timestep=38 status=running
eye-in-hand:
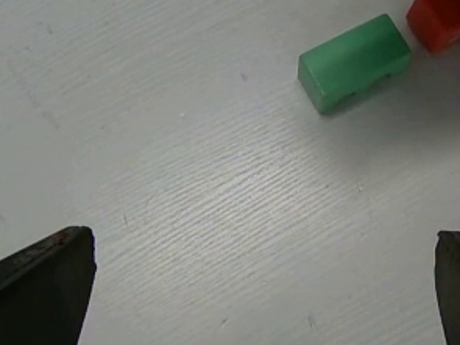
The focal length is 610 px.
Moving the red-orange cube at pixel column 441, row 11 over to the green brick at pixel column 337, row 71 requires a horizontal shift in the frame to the left.
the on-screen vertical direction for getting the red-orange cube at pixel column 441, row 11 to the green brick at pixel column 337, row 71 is down
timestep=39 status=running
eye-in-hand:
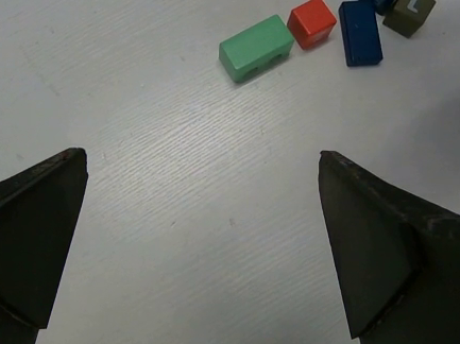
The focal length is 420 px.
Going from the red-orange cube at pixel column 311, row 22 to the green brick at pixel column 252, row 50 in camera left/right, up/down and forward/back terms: 53 mm to the left, 25 mm down and 8 mm back.
